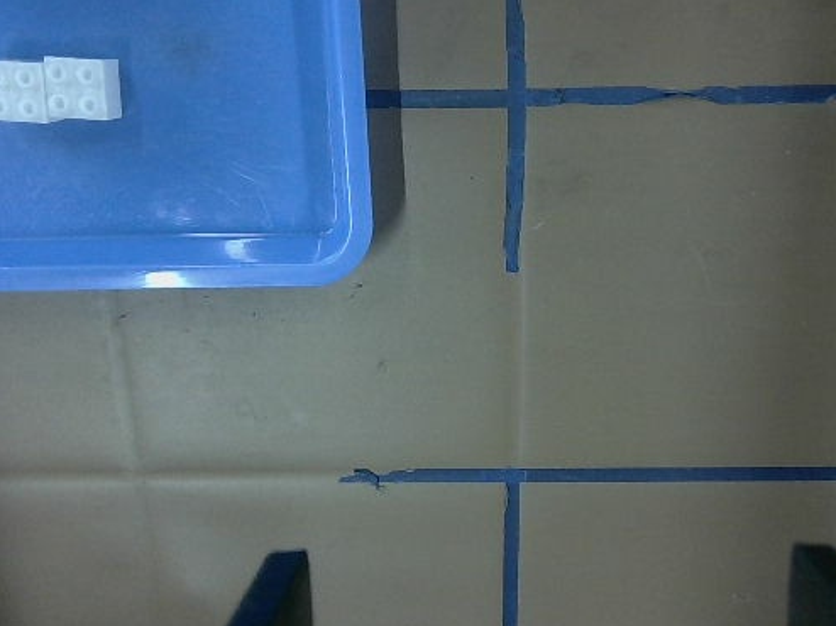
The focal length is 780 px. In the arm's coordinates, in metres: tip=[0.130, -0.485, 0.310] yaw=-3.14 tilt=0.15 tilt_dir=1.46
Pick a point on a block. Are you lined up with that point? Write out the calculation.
Block: at (12, 82)
Where the gripper would land: (517, 254)
Gap right in the image: about -0.270 m
Gap up in the image: about 0.103 m
Image right, in the arm's axes = (cos(yaw), sin(yaw)) = (cos(-3.14), sin(-3.14)) = (-1.000, -0.002)
Image up, in the arm's axes = (-sin(yaw), cos(yaw)) = (0.002, -1.000)
Move = gap right * image right + gap up * image up = -0.270 * (-1.000, -0.002) + 0.103 * (0.002, -1.000) = (0.270, -0.102) m
New position = tip + move = (0.130, -0.485) + (0.270, -0.102) = (0.400, -0.587) m
Length of the move = sqrt(0.270^2 + (-0.102)^2) = 0.289 m
Lined up (within 0.02 m)? 0.289 >= 0.02, so no
